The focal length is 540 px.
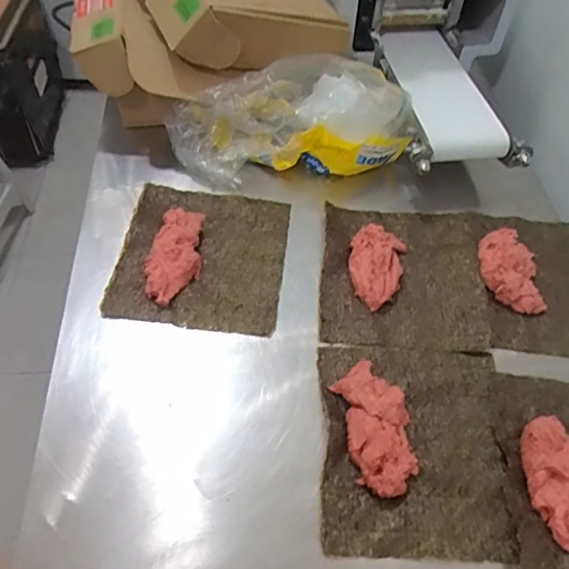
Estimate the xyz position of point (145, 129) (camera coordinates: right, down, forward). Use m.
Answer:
(-0.191, -0.214, 0.748)

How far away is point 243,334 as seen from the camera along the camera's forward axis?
0.568m

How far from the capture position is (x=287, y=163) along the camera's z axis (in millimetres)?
712

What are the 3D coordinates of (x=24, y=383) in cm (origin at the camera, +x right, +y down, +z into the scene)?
(-65.1, 24.8, 135.8)

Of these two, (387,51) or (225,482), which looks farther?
(387,51)

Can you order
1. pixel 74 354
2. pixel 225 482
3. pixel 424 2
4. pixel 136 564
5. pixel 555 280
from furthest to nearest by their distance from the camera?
pixel 424 2
pixel 555 280
pixel 74 354
pixel 225 482
pixel 136 564

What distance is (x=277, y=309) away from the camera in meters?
0.592

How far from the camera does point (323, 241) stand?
64.6 centimetres

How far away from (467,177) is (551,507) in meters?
0.441

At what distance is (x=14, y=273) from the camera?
149.2 centimetres

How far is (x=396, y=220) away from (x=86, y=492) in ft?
1.504

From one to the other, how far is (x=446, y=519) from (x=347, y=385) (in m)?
0.142

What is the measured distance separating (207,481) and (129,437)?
8.1 cm

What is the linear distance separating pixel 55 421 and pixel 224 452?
157mm

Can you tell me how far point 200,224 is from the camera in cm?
64.6

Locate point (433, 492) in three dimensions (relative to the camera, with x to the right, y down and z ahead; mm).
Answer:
(132, 185, 481)

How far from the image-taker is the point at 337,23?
0.687 meters

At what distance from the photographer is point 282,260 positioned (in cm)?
63.2

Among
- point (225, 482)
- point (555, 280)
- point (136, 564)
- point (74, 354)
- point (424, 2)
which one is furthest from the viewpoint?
point (424, 2)

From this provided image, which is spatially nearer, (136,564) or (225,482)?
(136,564)

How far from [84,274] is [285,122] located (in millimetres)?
294

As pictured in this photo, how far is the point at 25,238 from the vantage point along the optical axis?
159.1cm

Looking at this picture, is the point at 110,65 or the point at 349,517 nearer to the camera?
the point at 349,517
